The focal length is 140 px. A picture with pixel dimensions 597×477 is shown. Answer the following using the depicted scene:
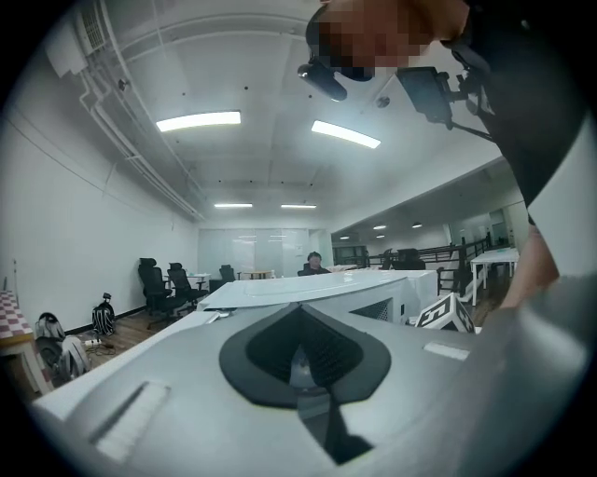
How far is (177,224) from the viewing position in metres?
3.891

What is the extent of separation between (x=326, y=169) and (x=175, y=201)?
4.751m

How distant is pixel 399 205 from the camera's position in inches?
118.96

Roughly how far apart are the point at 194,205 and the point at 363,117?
6167 millimetres

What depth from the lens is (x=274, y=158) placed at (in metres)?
3.679

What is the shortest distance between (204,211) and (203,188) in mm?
1075

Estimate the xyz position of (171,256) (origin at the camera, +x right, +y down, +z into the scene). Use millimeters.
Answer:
(-3859, 622, 3425)

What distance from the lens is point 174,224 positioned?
12.262 ft

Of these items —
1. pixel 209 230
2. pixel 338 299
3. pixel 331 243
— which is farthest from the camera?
pixel 331 243

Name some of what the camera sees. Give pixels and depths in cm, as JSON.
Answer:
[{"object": "seated person", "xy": [312, 263], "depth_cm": 228.0}]

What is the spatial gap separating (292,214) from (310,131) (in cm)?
377.9

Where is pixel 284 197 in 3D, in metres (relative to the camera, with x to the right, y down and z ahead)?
(-0.559, -1.688, 6.023)

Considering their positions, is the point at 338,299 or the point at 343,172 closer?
the point at 338,299

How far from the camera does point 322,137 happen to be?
297.5 cm

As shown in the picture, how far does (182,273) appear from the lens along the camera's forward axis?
2.729 meters

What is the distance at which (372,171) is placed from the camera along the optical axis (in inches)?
143.68

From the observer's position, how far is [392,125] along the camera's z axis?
228.1 cm

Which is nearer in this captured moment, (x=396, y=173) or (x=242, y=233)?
(x=396, y=173)
